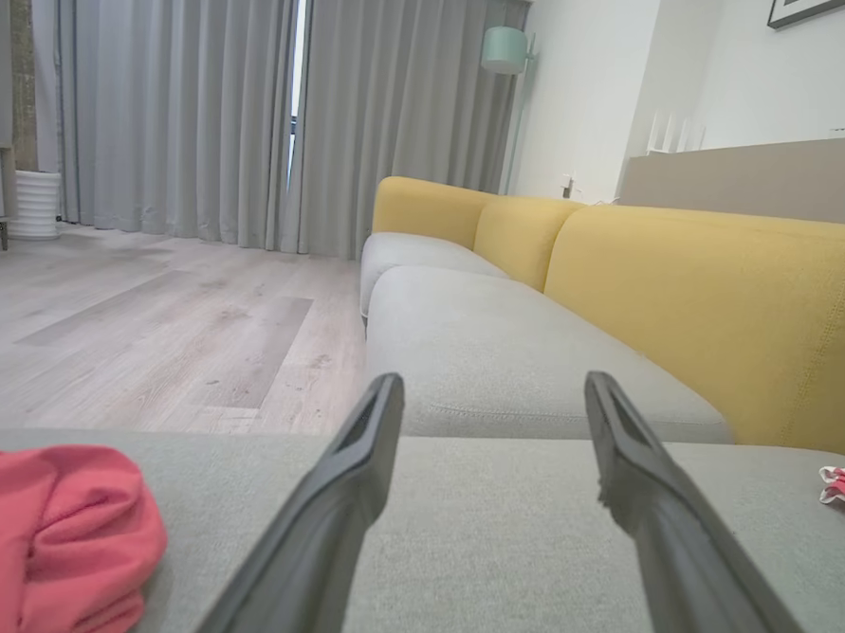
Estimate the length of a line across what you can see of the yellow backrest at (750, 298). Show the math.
True size ≈ 40.3 cm
Edge pixels: (730, 426), (763, 217)
Size in pixels = √((763 − 730)² + (426 − 217)²) = 212 px
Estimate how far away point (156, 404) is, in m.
1.09
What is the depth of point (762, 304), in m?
0.79
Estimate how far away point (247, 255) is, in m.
3.00
